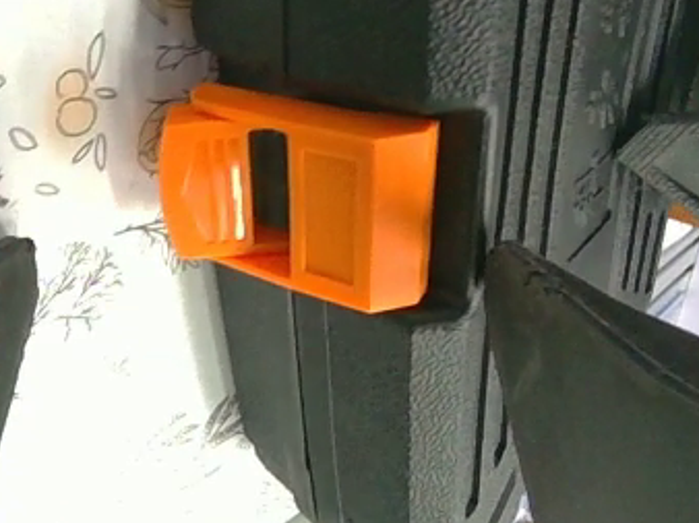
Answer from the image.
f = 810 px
The distance from the camera to the orange latch at <356, 247> is 5.5 in.
The longest visible dimension of the orange latch at <356, 247> is 2.0 in.
